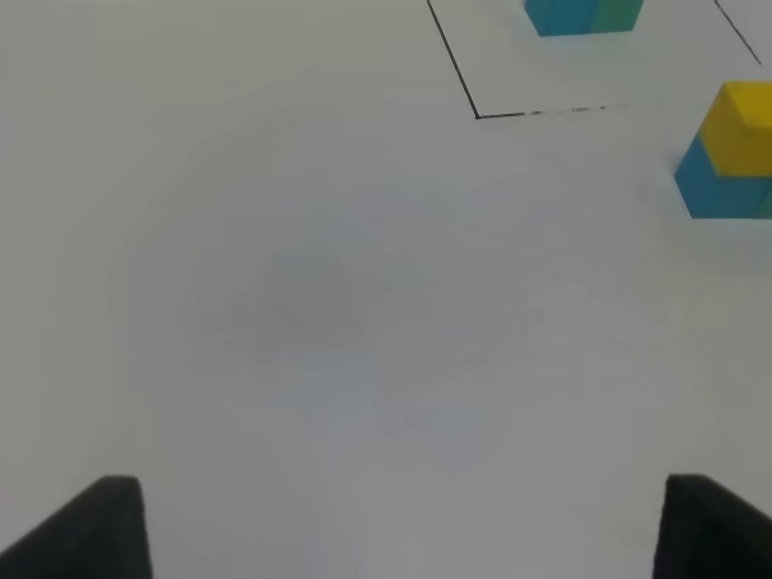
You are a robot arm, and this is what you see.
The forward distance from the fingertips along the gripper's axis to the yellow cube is 13.7 inches.
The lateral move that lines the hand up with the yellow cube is 8.0 inches to the right.
